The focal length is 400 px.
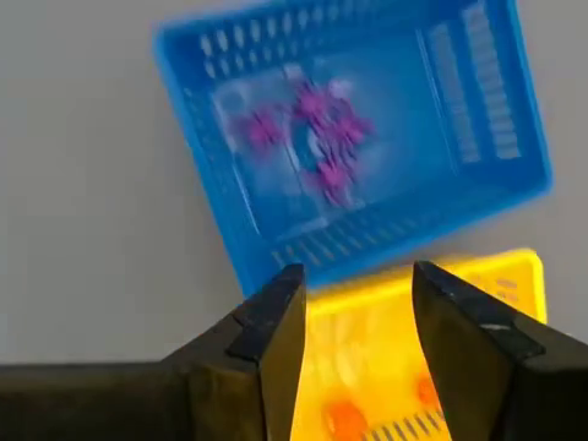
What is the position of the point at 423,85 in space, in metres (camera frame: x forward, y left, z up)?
(0.219, -0.073, 0.076)

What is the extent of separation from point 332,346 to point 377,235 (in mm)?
77

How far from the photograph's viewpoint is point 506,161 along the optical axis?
195 millimetres

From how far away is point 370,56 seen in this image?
0.694ft

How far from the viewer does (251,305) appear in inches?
3.09

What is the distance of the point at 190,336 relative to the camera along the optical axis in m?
0.211

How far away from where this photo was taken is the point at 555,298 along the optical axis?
0.253m

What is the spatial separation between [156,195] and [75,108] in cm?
5.4

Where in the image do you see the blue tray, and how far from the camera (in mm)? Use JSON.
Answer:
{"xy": [357, 146], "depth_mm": 215}

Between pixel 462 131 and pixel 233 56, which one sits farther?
pixel 462 131

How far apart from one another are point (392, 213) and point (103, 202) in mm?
144

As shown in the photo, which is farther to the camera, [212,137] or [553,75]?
[553,75]

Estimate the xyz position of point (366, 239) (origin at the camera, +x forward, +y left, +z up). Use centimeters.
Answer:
(18.4, -3.4, -0.9)

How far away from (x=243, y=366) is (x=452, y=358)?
0.046 m

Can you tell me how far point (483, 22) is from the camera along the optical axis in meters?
0.179

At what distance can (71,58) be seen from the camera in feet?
0.619

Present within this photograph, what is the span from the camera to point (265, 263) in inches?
7.44

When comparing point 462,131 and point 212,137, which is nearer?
point 212,137
